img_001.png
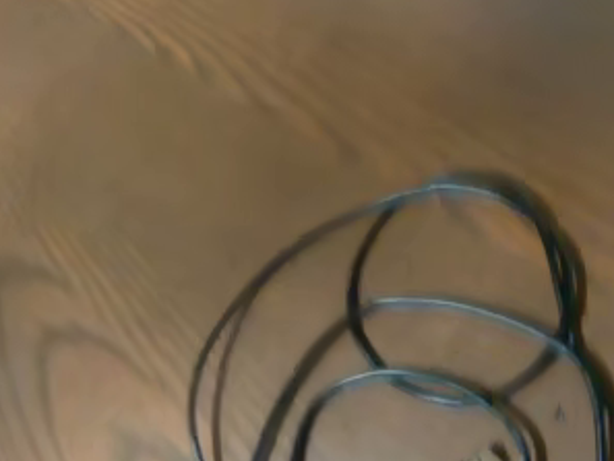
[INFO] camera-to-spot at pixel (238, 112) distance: 484 mm
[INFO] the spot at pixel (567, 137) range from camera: 369 mm
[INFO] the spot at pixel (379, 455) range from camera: 330 mm
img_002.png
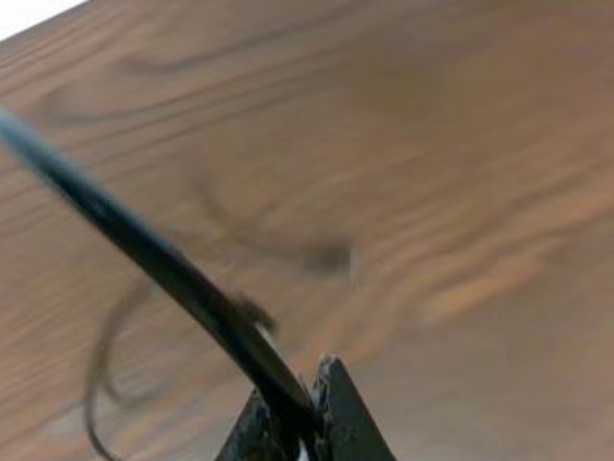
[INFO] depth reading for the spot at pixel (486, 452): 335 mm
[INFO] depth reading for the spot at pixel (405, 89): 385 mm
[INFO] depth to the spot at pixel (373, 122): 381 mm
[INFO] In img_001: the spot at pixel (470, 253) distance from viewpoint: 360 mm
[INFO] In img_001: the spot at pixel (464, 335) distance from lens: 341 mm
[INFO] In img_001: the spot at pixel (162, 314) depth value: 425 mm
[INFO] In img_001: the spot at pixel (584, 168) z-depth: 356 mm
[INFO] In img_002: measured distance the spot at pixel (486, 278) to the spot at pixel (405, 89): 152 mm
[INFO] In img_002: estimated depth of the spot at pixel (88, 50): 406 mm
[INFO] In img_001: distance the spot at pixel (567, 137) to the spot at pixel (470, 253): 85 mm
